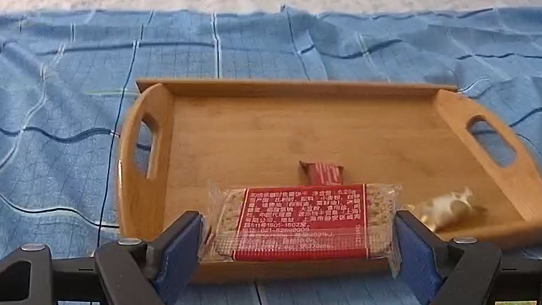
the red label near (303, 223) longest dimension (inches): 1.8
